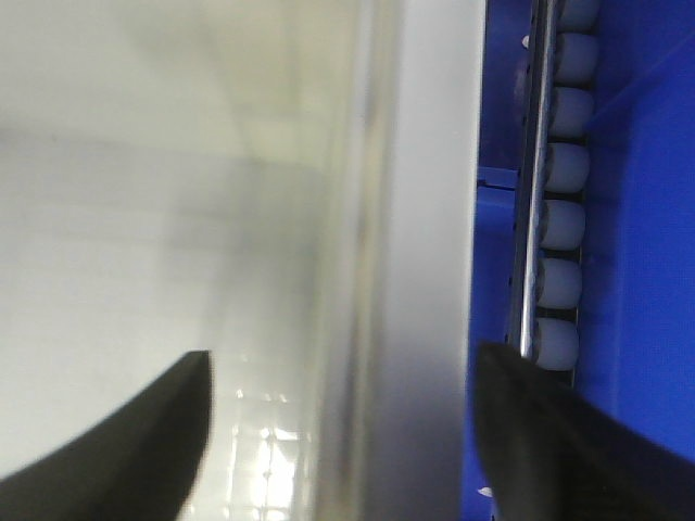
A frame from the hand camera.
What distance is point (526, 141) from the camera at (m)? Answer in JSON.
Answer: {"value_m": 0.348}
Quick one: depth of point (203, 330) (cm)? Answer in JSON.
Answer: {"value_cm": 29.6}
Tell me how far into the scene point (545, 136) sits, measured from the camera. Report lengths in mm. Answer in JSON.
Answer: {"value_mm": 340}
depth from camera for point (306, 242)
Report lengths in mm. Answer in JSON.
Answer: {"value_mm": 301}
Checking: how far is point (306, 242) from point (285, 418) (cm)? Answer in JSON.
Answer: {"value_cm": 9.6}
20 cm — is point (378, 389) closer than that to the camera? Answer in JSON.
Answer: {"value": true}
